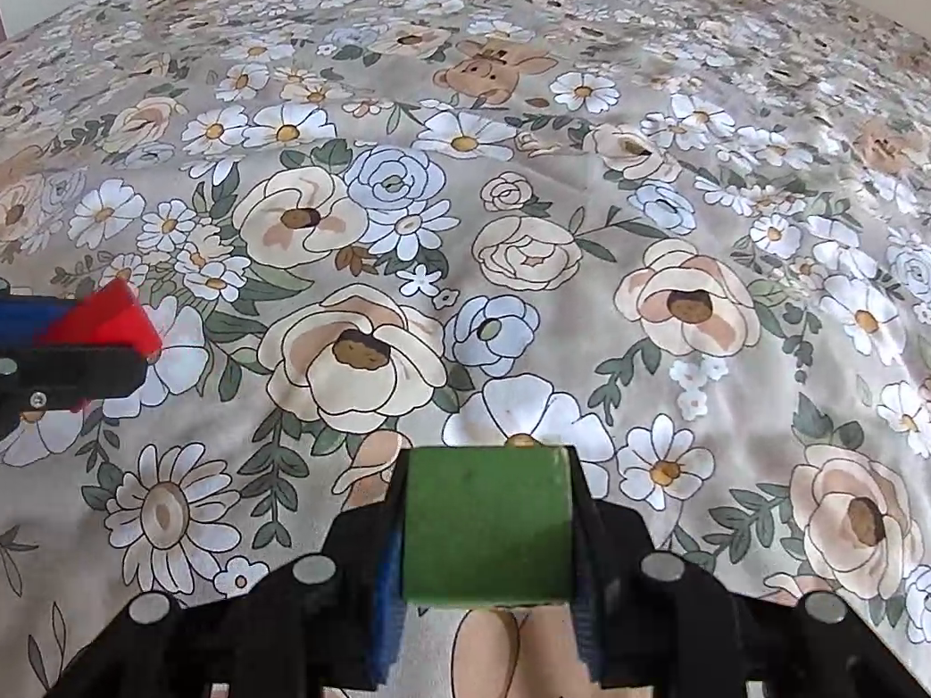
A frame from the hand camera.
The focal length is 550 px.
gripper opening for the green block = 3 centimeters
